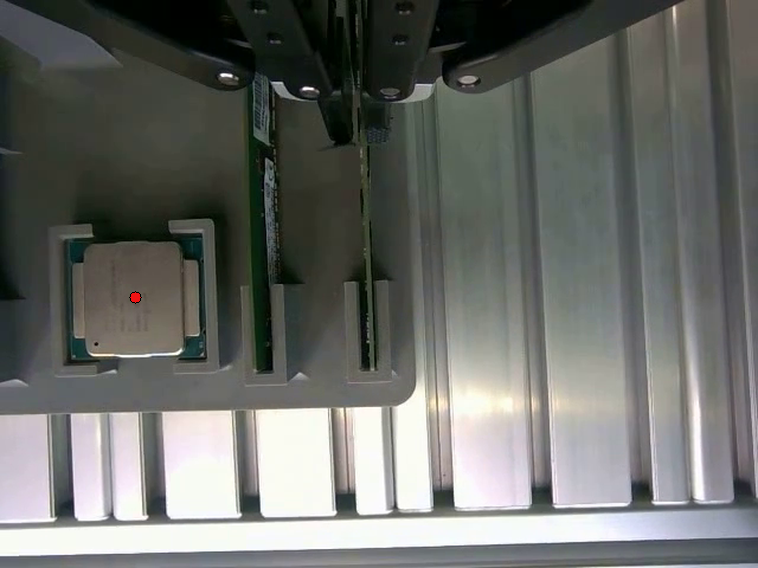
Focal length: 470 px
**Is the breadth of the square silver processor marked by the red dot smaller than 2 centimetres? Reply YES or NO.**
NO

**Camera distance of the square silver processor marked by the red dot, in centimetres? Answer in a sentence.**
Looking through the camera, the square silver processor marked by the red dot is about 17.2 centimetres away.

